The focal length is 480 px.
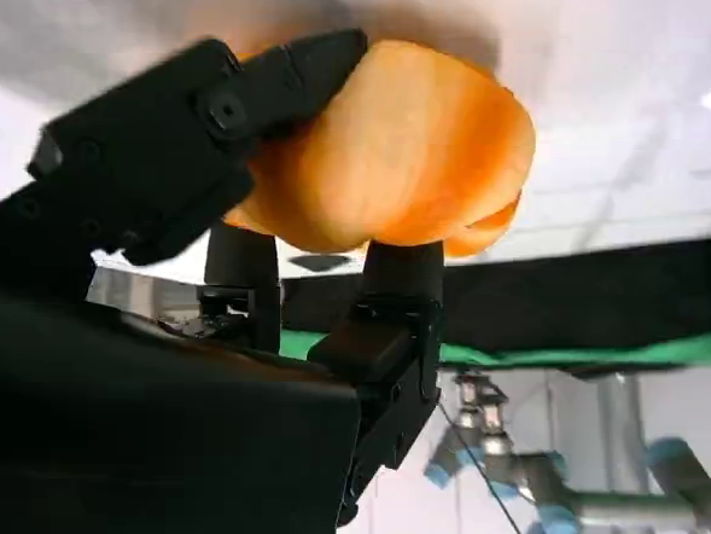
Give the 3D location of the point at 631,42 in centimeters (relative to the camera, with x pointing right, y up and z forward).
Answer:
(7.9, 6.4, 13.3)

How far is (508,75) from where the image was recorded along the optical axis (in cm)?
14.9

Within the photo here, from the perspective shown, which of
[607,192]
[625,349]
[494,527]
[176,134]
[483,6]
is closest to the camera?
[176,134]

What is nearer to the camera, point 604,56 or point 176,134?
point 176,134

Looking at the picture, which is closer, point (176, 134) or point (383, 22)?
point (176, 134)

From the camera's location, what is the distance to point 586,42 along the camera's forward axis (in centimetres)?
13.3

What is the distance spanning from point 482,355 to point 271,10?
68.2 centimetres

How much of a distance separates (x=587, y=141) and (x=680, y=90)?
4.2cm

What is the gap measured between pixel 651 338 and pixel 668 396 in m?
0.916

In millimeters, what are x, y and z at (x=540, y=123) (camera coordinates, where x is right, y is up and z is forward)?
(71, 55, 181)

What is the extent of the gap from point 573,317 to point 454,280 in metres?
0.181

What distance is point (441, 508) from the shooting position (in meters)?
1.294

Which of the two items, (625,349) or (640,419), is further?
(640,419)

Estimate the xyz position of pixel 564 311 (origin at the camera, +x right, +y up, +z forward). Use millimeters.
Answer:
(308, -65, 694)

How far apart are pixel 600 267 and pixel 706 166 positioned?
49.6 centimetres

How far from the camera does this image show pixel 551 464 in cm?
105.4

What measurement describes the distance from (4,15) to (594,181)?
246 mm

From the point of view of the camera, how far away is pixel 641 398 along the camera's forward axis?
4.592ft

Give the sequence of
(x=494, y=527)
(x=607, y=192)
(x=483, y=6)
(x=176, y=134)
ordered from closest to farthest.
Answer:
(x=176, y=134) < (x=483, y=6) < (x=607, y=192) < (x=494, y=527)

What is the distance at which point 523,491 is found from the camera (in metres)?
1.041

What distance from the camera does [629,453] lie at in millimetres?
1387

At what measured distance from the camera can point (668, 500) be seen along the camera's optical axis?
1050mm

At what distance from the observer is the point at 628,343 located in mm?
666
